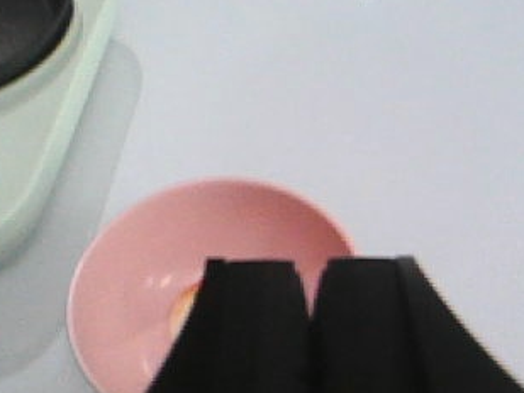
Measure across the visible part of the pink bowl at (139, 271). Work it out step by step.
True size ~ 13.0 cm
Edge pixels: (73, 343), (310, 203)
Apparent size = sqrt((310 - 73)**2 + (343 - 203)**2) = 275 px
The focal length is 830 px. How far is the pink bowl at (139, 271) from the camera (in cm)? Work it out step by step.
Depth = focal length * true size / apparent size = 830 * 13.0 / 275 = 39.2 cm
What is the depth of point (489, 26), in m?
0.619
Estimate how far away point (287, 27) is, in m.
0.611
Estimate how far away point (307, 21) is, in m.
0.618
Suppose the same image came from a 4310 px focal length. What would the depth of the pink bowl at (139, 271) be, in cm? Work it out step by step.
Depth = focal length * true size / apparent size = 4310 * 13.0 / 275 = 203.7 cm
